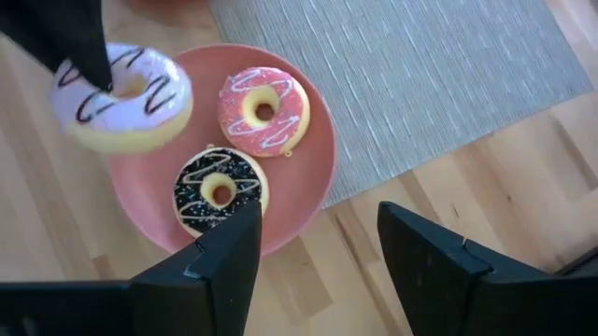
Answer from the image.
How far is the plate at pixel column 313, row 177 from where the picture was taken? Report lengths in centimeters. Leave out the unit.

28.5

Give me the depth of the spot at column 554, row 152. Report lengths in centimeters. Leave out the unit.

32.7

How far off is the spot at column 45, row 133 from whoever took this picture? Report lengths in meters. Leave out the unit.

0.286

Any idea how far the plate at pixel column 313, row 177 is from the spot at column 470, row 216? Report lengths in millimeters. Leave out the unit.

165

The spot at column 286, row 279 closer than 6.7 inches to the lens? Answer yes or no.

no

